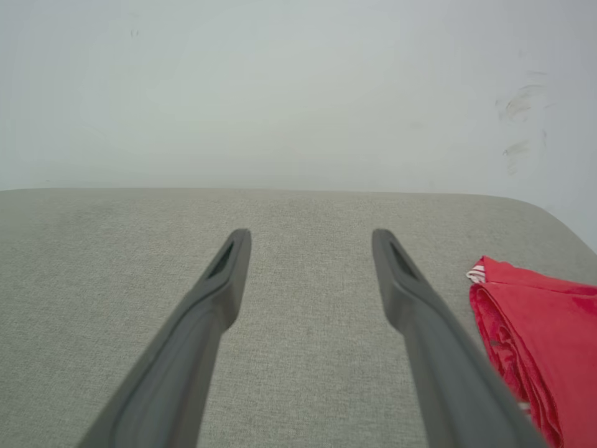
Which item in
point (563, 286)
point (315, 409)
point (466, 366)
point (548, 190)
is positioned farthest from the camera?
point (548, 190)

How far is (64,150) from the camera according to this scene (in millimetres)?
761

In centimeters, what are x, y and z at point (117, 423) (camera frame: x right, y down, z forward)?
(-3.2, 3.5, 5.3)

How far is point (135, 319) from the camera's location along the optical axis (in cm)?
29.1

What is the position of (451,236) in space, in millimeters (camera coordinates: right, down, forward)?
(197, 16, 386)

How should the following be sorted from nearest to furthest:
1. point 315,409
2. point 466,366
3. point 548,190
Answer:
point 466,366
point 315,409
point 548,190

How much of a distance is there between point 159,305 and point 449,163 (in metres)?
0.621

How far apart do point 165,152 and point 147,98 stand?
0.121m

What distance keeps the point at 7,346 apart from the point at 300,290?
27.1cm

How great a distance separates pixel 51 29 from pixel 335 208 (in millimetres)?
692

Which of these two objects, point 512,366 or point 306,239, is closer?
point 512,366

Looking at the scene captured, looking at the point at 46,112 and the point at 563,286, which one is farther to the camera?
the point at 46,112

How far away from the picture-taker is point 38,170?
807mm

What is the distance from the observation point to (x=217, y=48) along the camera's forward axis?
23.17 inches

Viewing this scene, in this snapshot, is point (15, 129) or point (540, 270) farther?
point (15, 129)

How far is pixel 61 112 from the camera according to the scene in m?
0.707

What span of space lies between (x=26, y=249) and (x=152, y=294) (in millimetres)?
223

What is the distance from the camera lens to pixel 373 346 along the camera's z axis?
0.847ft

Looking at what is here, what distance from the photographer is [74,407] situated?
230 mm

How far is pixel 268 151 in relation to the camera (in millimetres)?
687

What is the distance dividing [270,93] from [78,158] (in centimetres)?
52.4

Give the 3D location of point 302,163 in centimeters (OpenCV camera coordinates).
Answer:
(1.0, -13.8, 69.2)

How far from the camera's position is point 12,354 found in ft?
0.868
